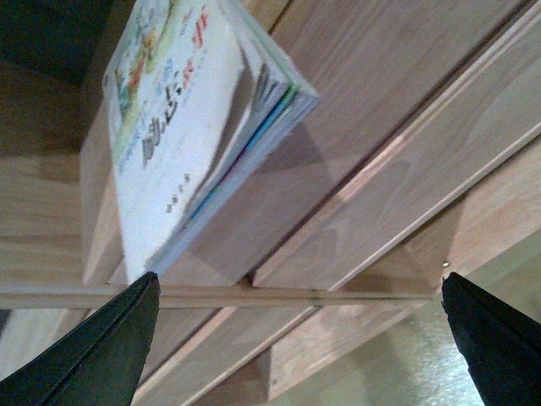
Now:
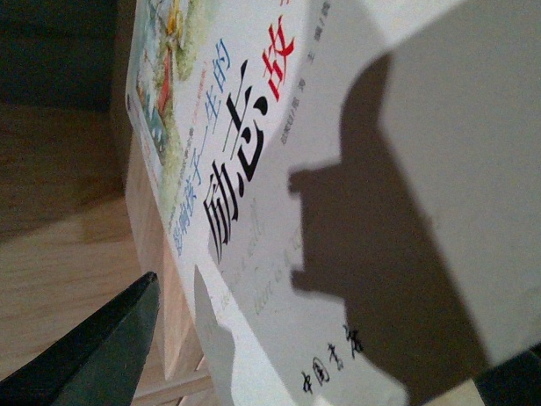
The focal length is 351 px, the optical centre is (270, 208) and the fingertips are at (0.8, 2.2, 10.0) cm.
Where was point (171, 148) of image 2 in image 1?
[131, 111]
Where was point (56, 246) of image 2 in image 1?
[16, 174]
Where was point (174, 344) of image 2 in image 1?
[98, 251]
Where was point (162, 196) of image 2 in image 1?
[116, 141]
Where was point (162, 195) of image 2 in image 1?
[117, 140]
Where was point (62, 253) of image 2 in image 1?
[20, 180]
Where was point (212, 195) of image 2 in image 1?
[147, 135]
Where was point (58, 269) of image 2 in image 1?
[15, 190]
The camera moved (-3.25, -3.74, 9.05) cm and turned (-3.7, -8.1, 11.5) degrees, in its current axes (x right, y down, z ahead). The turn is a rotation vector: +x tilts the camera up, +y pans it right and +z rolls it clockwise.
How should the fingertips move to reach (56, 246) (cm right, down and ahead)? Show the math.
In image 1: (16, 174)
Lens distortion: small
Without the rotation = (16, 174) rotated by (3.7, 8.1, -11.5) degrees = (80, 198)
Shift in y = 198 - 246 = -48 px
Pixels from centre = 198 - 208 = -10 px
Depth = (focal length × move down - pixels from centre × move ahead) / shift = (351 × (-3.74) - (-10) × 9.05) / (-48) = (-1312.74 - (-90.5)) / (-48) = -1222.24 / (-48) = 25.5 cm
Right of the camera ≈ -15.8 cm
Down from the camera ≈ 2.8 cm
From the fingertips = (right, down, depth) - fingertips = (-15.8, 2.8, 25.5) - (0.8, 2.2, 10.0) = (-16.6, 0.6, 15.5) cm
Is that point where the fingertips would close? no
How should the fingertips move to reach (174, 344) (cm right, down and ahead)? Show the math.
In image 1: (98, 251)
Lens distortion: small
Without the rotation = (98, 251) rotated by (3.7, 8.1, -11.5) degrees = (166, 253)
Shift in y = 253 - 344 = -91 px
Pixels from centre = 253 - 208 = 45 px
Depth = (focal length × move down - pixels from centre × move ahead) / shift = (351 × (-3.74) - 45 × 9.05) / (-91) = (-1312.74 - 407.25) / (-91) = -1719.99 / (-91) = 18.9 cm
Right of the camera = (x - centre x) × depth / focal length = (174 - 270) × 18.9 / 351 = -5.2 cm
Down from the camera = (y - centre y) × depth / focal length = (344 - 208) × 18.9 / 351 = 7.3 cm
From the fingertips = (right, down, depth) - fingertips = (-5.2, 7.3, 18.9) - (0.8, 2.2, 10.0) = (-6.0, 5.1, 8.9) cm
Is that point where the fingertips would close? no
